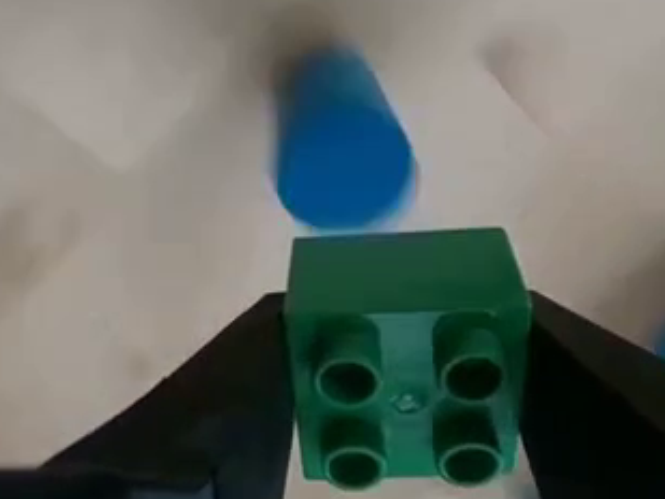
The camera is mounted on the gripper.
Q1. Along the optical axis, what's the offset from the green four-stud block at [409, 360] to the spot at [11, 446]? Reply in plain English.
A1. Roughly 147 millimetres.

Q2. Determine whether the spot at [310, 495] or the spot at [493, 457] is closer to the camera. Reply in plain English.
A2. Should be the spot at [493, 457].

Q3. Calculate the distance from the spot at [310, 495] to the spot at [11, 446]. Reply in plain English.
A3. I get 108 millimetres.

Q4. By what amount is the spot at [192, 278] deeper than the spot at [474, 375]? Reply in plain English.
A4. Close to 123 millimetres.

